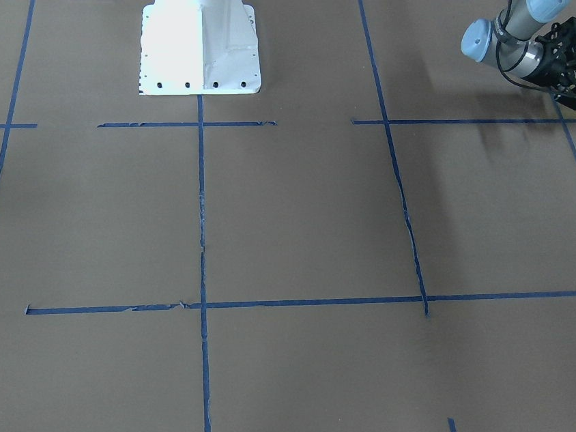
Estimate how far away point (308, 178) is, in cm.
95.9
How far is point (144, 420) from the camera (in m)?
0.752
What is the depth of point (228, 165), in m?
0.958
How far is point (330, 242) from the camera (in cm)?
89.7
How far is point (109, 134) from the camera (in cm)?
97.4
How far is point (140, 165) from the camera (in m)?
0.953
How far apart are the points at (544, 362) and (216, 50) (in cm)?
87.8
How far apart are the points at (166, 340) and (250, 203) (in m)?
0.310
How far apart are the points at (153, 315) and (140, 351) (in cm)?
6.4
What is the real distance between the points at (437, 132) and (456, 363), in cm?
49.8
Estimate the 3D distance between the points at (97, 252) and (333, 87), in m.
0.628
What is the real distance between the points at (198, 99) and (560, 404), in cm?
88.7
